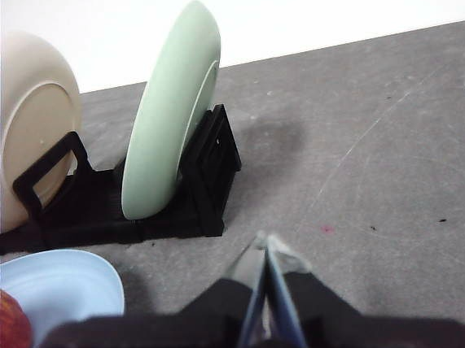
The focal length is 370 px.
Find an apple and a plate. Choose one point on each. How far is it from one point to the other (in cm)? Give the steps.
Apple: at (15, 327), depth: about 24.6 cm
Plate: at (176, 97), depth: about 24.5 cm
Offset across the image: about 18.8 cm
Depth offset = 24.6 - 24.5 = 0.1 cm
Straight-line distance = sqrt(offset across the image^2 + depth offset^2) = sqrt(18.8^2 + 0.1^2) = 18.8 cm
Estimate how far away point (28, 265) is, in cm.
31.6
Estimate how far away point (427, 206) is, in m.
0.303
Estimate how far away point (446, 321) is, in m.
0.058
